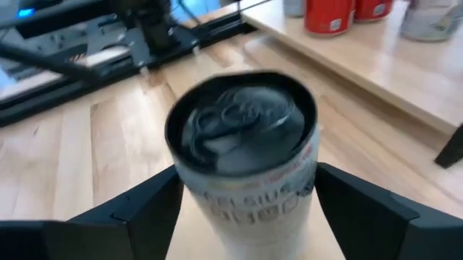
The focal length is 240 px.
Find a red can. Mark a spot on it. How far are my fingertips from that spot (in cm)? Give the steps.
Where the fingertips would meet: pixel (251, 170), depth ≈ 10.9 cm
Red can: pixel (328, 20), depth ≈ 30.8 cm
Forward = object depth - fingertip depth = 30.8 - 10.9 = 19.9 cm
Right of the fingertips ≈ 12.2 cm
Down from the fingertips ≈ -16.5 cm
Straight-line distance = √(forward² + right² + down²) = √(19.9² + 12.2² + (-16.5)²) = 28.6 cm
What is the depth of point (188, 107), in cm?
9.6
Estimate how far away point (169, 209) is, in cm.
8.6
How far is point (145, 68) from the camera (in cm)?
43.0
